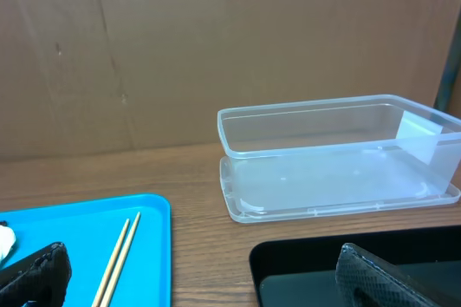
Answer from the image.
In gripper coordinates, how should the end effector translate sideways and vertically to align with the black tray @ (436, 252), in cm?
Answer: 24.8 centimetres right and 14.6 centimetres down
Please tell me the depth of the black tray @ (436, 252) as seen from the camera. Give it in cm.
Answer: 29.6 centimetres
